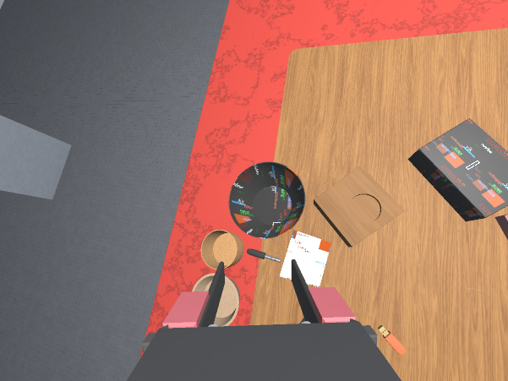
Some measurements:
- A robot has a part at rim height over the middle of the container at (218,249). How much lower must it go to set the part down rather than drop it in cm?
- Approx. 4.2 cm.
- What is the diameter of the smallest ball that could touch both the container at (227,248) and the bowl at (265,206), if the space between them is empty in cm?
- Approx. 2.6 cm.
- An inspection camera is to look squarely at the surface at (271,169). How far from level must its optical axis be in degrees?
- Approx. 21 degrees.
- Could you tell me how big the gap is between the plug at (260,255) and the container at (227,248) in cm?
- Approx. 0.8 cm.
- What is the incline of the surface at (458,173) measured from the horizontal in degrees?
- Approx. 0 degrees.
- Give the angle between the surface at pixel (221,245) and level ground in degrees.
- Approx. 0 degrees.
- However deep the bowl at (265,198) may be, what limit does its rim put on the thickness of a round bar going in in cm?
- Approx. 12.4 cm.
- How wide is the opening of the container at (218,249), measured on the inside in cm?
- Approx. 6.5 cm.
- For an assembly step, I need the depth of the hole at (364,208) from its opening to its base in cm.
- Approx. 0.6 cm.
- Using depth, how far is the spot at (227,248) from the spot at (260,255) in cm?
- Approx. 7.0 cm.
